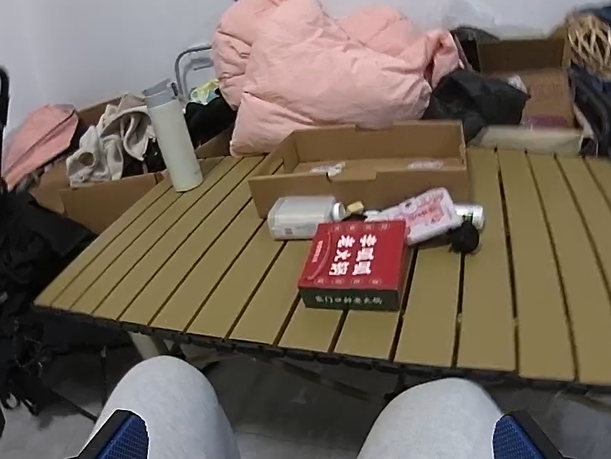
> If you covered the left half of this photo with your hand, would most of the white bottle @ x=164, y=108 still be visible?
no
> Would the white bottle @ x=164, y=108 be left of centre in a horizontally flipped copy of this image?
no
